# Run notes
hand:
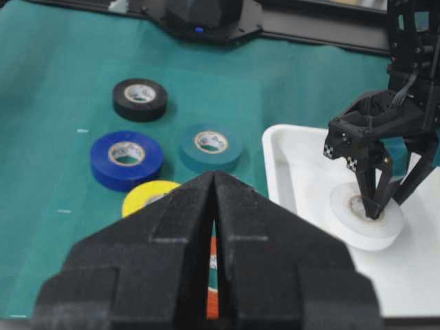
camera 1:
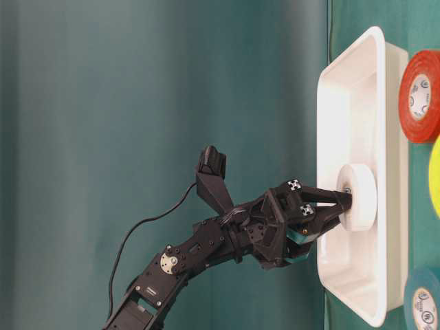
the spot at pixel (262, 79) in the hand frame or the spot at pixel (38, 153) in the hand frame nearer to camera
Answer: the spot at pixel (38, 153) in the hand frame
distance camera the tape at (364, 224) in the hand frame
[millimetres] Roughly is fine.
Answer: 430 millimetres
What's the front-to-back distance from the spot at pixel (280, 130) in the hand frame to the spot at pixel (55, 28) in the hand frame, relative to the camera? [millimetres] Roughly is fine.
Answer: 147 millimetres
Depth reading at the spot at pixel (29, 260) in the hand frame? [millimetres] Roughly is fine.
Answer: 389 millimetres
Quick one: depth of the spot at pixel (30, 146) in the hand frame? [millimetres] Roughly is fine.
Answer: 489 millimetres
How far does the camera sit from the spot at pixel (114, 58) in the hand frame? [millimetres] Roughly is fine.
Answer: 640 millimetres
